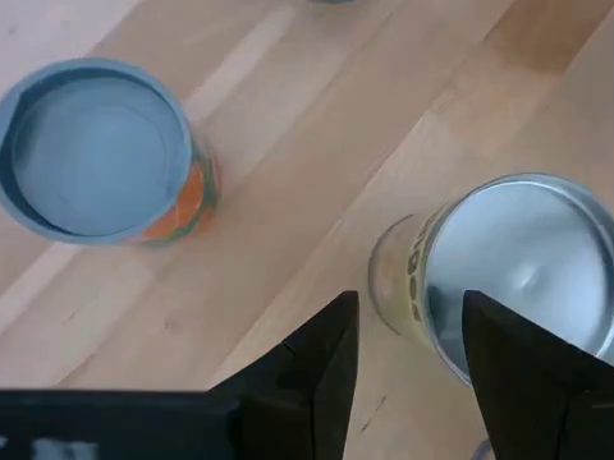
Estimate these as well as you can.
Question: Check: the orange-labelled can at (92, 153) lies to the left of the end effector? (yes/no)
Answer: yes

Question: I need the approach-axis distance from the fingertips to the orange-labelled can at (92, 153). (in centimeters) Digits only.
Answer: 4.6

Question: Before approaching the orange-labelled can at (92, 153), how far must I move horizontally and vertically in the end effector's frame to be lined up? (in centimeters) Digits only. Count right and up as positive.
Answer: [-10.7, 3.3]

